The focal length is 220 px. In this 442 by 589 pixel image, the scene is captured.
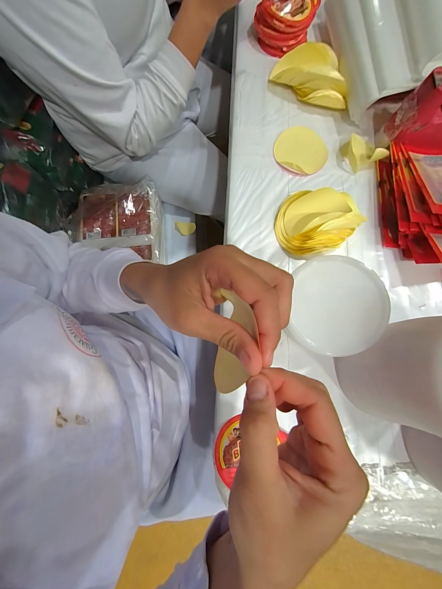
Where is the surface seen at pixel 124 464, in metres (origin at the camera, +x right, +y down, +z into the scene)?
(-0.101, 0.178, 0.235)

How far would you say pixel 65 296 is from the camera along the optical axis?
11.30 inches

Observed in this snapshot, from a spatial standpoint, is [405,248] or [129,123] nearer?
[405,248]

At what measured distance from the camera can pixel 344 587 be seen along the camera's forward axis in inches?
31.22

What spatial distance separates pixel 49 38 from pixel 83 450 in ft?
1.575

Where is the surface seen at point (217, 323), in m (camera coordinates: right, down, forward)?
(-0.003, 0.021, 0.160)

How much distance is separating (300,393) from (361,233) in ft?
1.069

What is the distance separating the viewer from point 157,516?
382 millimetres

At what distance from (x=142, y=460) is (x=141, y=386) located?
0.085m

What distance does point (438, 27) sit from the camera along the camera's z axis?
529 mm

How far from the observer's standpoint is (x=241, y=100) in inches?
16.98

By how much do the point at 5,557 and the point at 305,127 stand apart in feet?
2.024

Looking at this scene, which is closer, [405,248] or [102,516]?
[102,516]

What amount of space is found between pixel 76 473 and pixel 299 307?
27.9 centimetres

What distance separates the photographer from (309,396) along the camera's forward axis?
0.142 metres

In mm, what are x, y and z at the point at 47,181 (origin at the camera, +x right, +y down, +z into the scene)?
(-403, -261, 521)

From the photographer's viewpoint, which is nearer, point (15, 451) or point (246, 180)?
point (15, 451)

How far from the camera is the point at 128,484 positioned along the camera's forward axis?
0.774 feet

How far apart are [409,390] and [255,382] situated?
0.189 metres

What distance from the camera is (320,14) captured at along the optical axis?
1.533ft

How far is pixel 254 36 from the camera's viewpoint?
0.456 metres

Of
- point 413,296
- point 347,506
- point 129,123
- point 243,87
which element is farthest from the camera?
point 243,87

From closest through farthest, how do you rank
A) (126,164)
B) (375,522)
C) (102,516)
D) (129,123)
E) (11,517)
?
(11,517) < (102,516) < (375,522) < (129,123) < (126,164)
